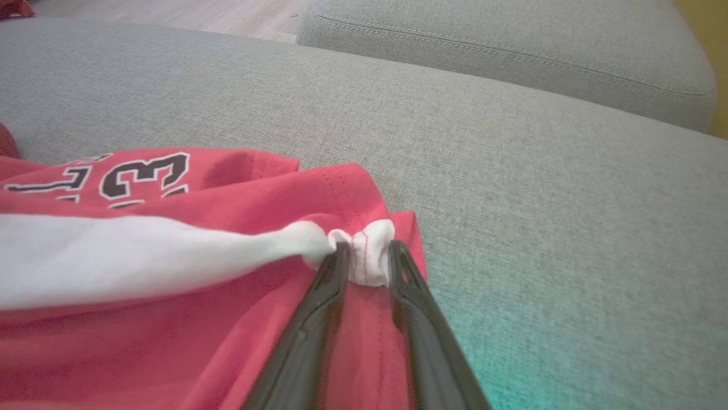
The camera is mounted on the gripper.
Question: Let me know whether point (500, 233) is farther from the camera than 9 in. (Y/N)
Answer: N

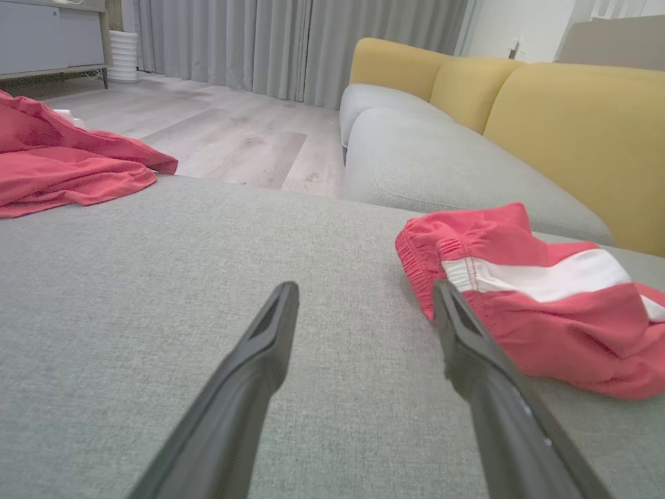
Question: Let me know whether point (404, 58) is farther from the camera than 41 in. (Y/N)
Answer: Y

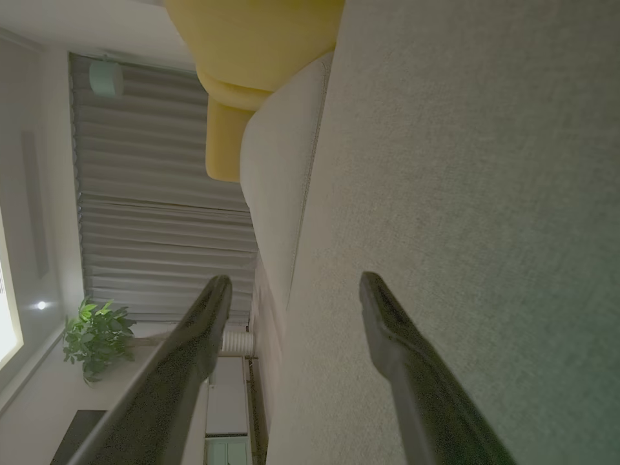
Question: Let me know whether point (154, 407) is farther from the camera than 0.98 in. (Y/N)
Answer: Y

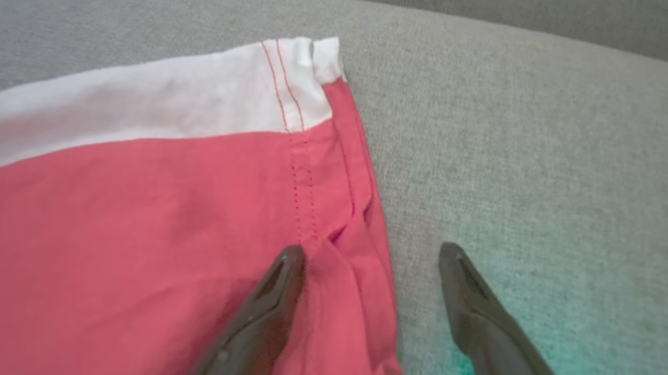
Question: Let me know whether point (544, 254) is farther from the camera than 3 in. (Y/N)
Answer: Y

